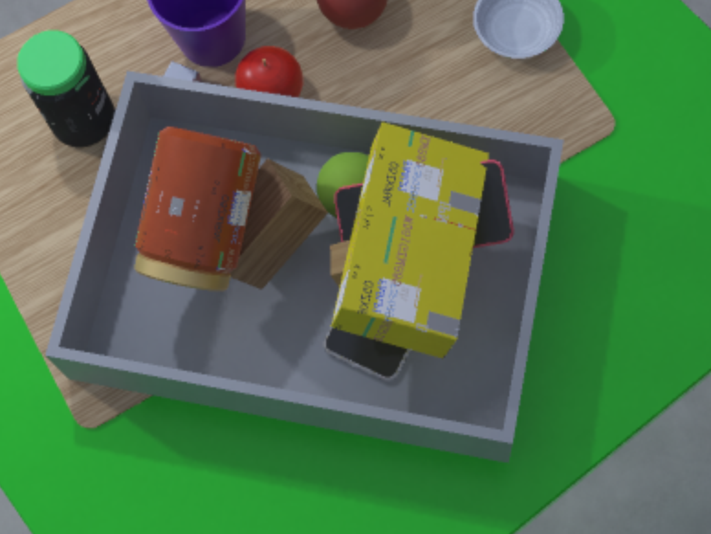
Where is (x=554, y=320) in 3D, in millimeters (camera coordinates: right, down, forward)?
(169, 45, 1193)

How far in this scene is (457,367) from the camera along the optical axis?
1.18 metres

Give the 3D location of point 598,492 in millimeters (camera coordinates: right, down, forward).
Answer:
(345, 321, 2002)

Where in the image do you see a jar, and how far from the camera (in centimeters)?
(195, 210), 109.0 centimeters

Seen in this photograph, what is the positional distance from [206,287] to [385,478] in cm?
21.9

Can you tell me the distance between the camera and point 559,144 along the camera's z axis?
1.16 meters

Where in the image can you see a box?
[411, 241]

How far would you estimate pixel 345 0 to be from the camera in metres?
1.24

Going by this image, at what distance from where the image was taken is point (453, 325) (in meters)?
1.07

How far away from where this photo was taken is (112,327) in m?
1.21

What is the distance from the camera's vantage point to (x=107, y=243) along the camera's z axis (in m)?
1.21

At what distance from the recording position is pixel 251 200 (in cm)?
116.5

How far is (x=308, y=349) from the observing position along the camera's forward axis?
119.2cm
